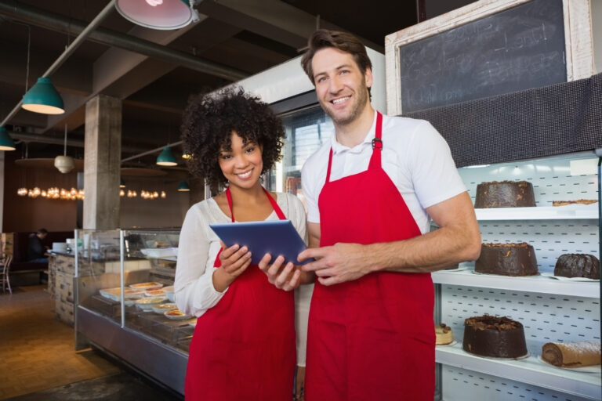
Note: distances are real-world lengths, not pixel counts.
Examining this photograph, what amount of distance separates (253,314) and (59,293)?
6.04 m

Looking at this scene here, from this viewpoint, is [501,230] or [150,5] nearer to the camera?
[501,230]

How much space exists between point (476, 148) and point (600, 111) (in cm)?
49

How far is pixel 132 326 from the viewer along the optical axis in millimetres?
3617

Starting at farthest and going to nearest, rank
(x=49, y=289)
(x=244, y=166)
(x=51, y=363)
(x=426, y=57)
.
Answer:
(x=49, y=289) > (x=51, y=363) > (x=426, y=57) > (x=244, y=166)

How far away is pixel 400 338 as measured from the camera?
123cm

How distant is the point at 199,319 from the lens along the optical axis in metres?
1.54

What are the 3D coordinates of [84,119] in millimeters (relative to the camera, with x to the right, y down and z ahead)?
(-4903, -1835, 9031)

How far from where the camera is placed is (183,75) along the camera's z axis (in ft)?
24.9

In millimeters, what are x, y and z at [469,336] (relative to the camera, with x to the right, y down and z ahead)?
(902, 726, 2131)

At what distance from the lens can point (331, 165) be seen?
1490 millimetres

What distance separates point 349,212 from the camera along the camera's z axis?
1.34 meters

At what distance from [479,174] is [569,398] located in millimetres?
1254

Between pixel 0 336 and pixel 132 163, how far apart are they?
930 centimetres

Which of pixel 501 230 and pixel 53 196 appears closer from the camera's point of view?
pixel 501 230

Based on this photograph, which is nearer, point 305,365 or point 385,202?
point 385,202

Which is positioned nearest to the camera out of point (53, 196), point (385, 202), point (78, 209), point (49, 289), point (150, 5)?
point (385, 202)

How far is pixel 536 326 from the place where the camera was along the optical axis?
216 centimetres

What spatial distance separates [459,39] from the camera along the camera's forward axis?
2.08 meters

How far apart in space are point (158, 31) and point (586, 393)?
583cm

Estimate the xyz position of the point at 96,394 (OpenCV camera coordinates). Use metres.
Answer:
(-1.76, 1.68, 3.45)

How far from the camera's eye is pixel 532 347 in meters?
2.12

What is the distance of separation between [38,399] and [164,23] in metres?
3.26
